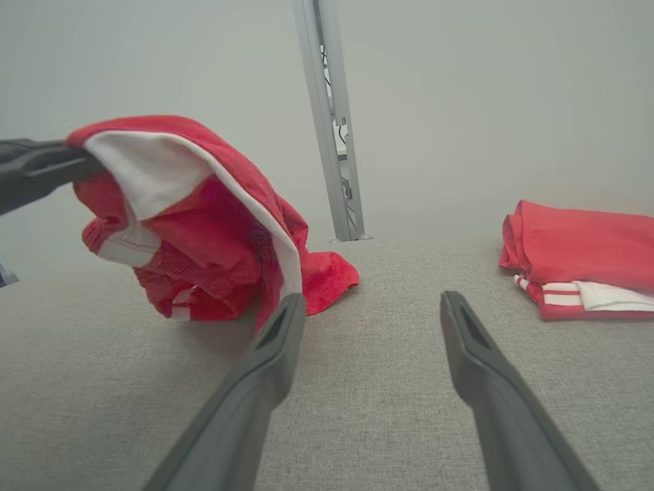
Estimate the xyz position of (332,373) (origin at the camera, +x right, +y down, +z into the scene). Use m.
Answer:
(0.004, 0.093, 0.239)

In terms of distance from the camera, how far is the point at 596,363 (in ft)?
0.662

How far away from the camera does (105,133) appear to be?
144 millimetres

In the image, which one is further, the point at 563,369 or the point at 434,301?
the point at 434,301

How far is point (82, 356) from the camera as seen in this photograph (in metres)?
0.317

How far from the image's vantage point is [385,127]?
27.72 inches

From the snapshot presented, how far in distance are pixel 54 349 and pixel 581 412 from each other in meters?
0.441

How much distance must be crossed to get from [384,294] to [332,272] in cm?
5.7

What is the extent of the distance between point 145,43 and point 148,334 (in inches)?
24.93

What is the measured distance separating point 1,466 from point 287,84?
2.213 feet

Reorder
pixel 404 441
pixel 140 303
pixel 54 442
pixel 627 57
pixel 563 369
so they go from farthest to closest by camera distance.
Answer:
pixel 627 57, pixel 140 303, pixel 54 442, pixel 563 369, pixel 404 441

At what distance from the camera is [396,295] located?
0.316m

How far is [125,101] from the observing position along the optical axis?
0.766 metres

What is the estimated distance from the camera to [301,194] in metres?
0.788

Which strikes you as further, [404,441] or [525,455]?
[404,441]

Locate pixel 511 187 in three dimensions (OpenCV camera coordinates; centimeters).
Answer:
(40.2, -12.7, 70.2)

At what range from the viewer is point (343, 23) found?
2.108 ft

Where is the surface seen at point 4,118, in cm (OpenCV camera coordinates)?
(-71.8, -28.2, 82.7)

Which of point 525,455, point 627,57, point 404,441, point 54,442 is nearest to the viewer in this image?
point 525,455

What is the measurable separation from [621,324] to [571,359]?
0.209 ft

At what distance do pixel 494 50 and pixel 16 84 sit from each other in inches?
38.60

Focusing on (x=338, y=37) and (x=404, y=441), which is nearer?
(x=404, y=441)

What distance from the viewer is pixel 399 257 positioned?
1.298ft
